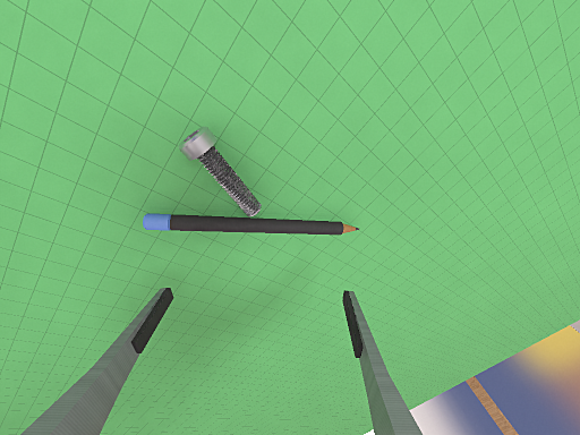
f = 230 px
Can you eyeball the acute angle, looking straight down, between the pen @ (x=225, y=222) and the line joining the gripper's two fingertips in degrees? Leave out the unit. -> 11
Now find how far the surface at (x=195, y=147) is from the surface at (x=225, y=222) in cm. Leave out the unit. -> 4.5
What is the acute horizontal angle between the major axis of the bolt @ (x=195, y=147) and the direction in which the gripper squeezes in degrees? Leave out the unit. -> 61
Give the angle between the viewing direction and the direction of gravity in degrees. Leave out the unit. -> 36
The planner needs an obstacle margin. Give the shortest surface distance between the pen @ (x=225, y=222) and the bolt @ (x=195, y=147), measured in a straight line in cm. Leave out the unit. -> 0.5
